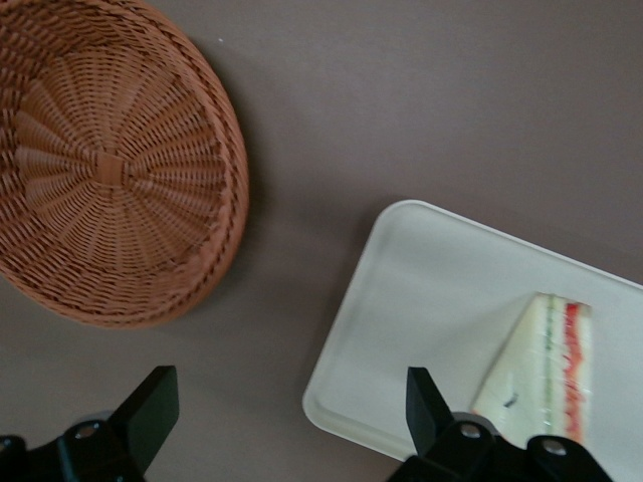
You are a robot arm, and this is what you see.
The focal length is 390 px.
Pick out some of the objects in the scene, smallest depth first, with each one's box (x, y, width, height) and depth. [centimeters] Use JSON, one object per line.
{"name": "white tray", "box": [303, 201, 340, 281], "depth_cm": 37.1}
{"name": "brown wicker basket", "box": [0, 0, 248, 327], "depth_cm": 37.3}

